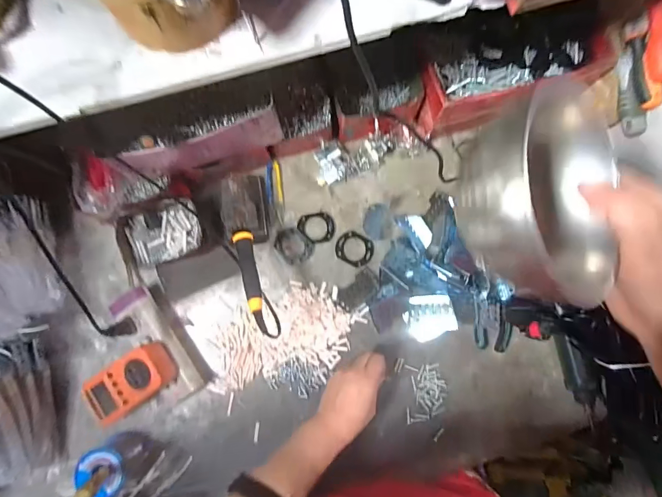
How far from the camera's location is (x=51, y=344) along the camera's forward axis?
1.881ft

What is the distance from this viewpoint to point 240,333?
1.910 ft

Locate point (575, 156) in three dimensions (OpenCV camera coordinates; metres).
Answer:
(0.151, -0.056, 0.226)

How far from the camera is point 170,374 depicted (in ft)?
1.789

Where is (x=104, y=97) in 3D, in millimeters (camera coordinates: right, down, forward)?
(-182, -122, 323)

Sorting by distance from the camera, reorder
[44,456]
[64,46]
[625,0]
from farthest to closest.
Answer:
1. [44,456]
2. [625,0]
3. [64,46]

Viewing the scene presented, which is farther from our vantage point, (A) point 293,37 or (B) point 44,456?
(B) point 44,456

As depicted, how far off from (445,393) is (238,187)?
0.429 meters

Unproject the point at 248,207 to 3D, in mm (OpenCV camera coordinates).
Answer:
(-123, -61, 591)

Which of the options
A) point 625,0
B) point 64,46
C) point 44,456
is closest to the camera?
point 64,46

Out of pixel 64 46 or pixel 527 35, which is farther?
pixel 527 35

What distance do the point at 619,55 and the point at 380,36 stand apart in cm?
41.4

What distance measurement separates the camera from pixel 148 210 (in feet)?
1.898

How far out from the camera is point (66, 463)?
1.873 feet

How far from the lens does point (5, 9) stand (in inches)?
12.36

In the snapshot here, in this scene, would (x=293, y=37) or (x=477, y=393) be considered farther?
(x=477, y=393)

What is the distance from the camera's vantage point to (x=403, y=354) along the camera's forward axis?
22.72 inches

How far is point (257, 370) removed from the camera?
0.578m

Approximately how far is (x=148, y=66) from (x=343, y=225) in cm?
34.9

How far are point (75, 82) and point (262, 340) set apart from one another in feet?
1.272

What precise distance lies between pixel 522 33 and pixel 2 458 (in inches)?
35.08

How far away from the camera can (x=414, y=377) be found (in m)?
0.568

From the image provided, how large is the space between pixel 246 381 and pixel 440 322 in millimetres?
298
